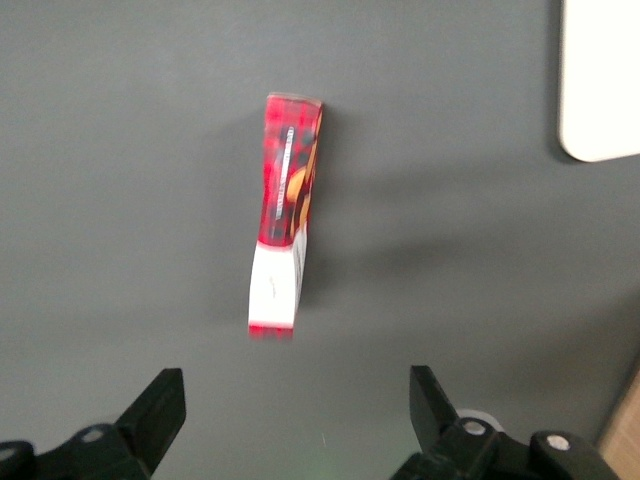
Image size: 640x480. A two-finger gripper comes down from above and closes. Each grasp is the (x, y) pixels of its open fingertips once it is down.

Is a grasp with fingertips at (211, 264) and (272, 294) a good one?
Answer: No

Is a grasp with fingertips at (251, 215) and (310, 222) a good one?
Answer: Yes

